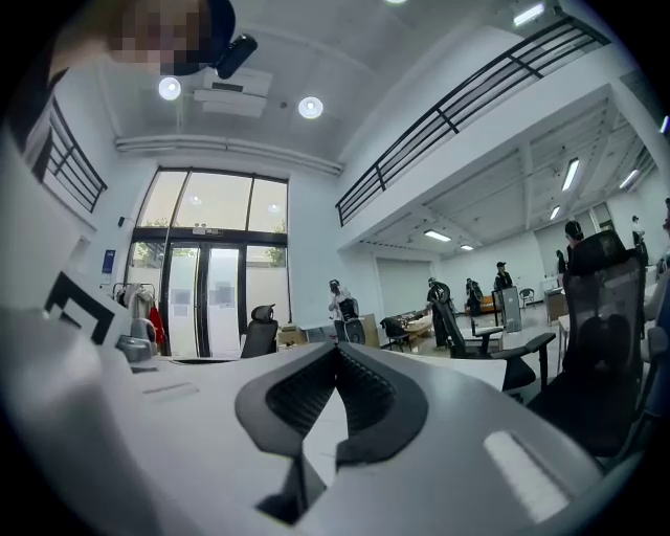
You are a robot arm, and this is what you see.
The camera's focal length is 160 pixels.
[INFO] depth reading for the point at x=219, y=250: 2.79 m
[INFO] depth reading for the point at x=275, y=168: 3.48 m
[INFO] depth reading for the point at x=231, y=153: 2.95 m
